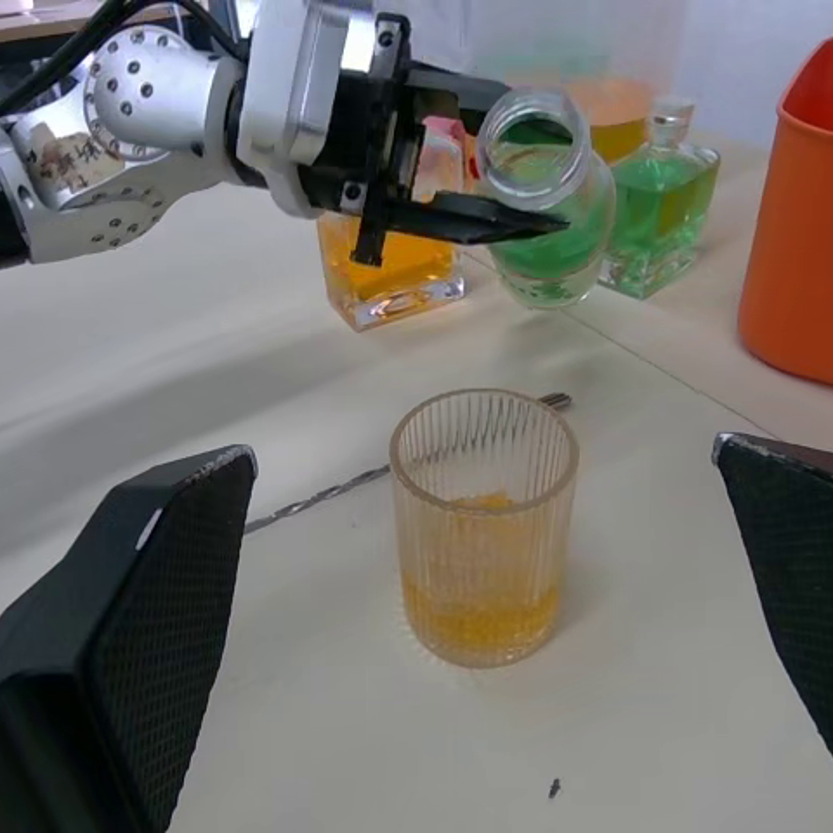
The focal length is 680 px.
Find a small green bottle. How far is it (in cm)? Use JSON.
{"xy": [667, 181], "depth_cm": 46.7}
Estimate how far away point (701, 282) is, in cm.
52.1
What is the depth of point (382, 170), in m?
0.286
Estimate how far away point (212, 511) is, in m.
0.084
